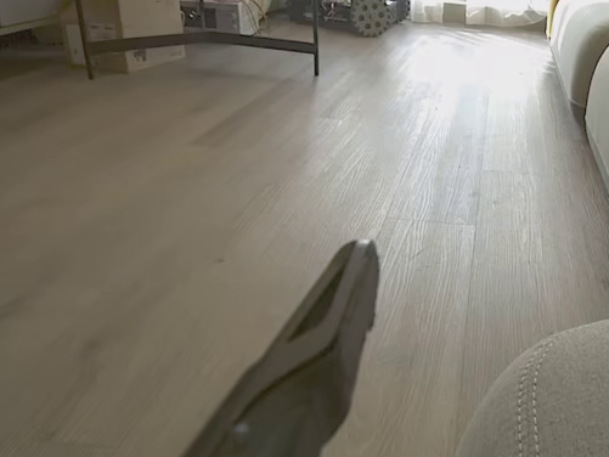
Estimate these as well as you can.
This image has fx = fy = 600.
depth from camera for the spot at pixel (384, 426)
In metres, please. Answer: 0.772 metres
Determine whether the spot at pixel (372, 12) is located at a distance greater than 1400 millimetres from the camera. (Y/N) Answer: Y
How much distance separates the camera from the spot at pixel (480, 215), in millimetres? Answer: 1249 millimetres
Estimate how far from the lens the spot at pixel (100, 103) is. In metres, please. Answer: 2.026 metres
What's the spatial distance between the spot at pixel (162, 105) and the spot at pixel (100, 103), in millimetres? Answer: 170 millimetres
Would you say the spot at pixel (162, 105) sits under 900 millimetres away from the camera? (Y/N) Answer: N
